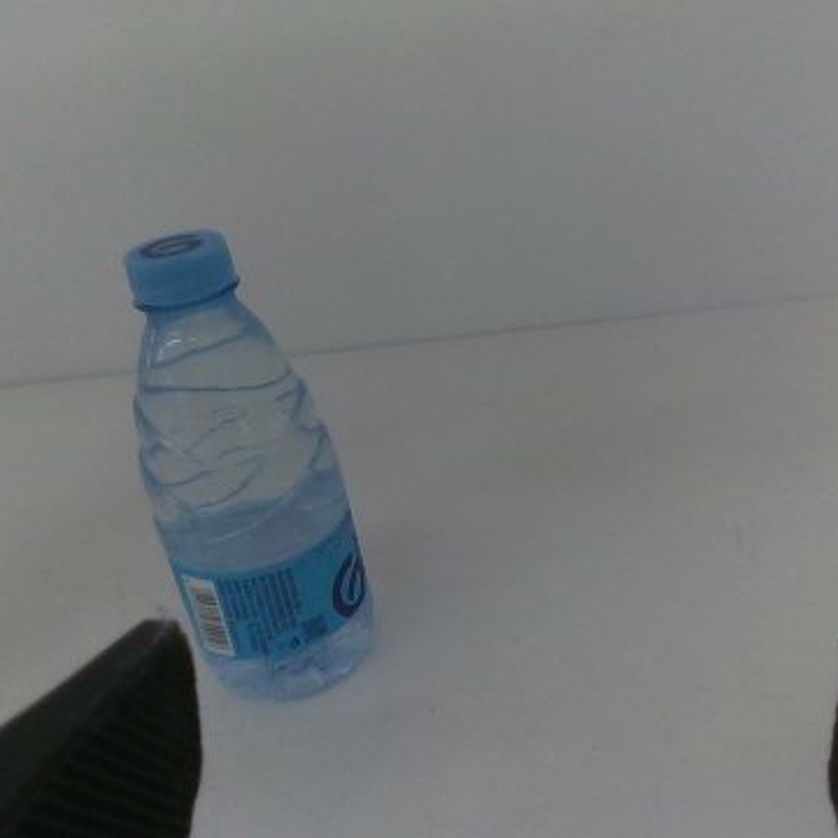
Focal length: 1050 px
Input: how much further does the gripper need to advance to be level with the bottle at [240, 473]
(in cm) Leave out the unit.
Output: 21.1
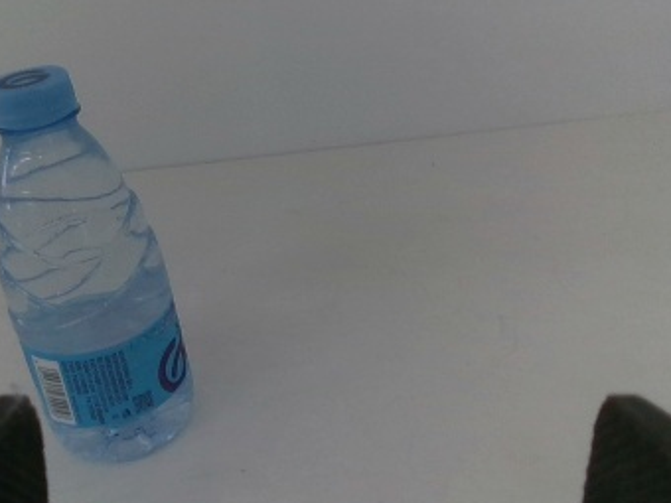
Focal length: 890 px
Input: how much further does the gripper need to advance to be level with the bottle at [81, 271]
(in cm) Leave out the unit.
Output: 21.2
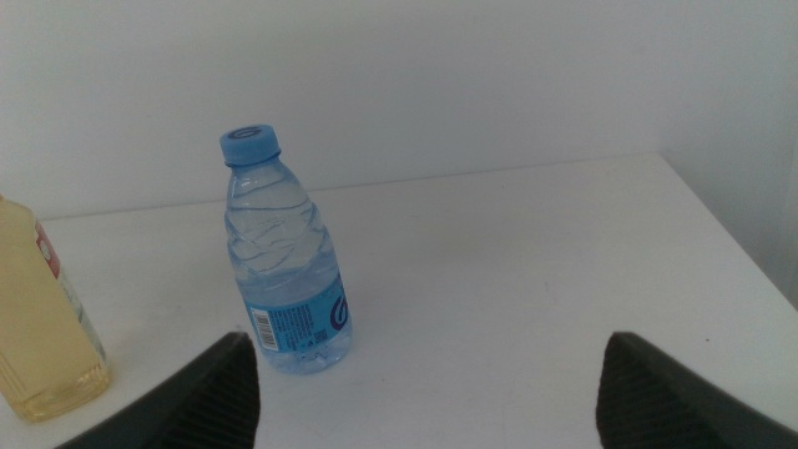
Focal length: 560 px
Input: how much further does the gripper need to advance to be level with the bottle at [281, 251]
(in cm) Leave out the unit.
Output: 21.3
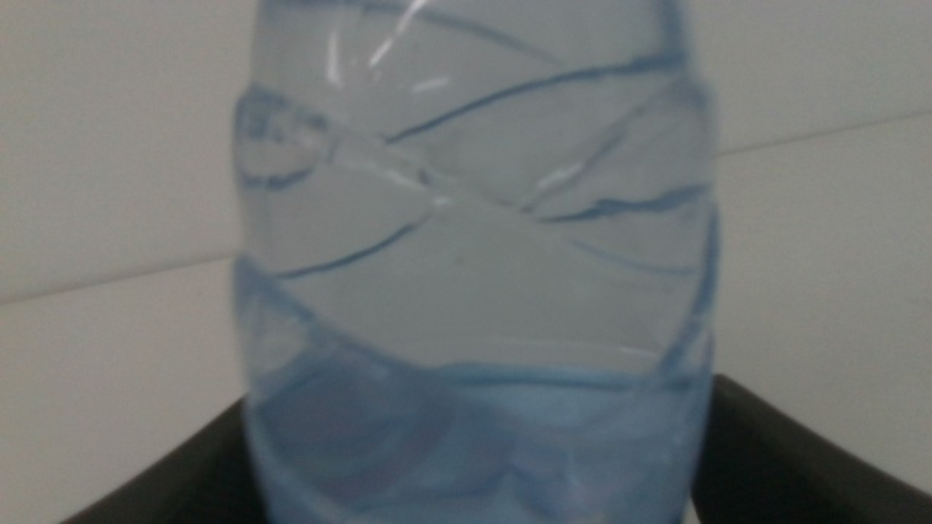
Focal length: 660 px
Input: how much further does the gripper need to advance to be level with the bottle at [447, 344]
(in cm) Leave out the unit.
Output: 10.6
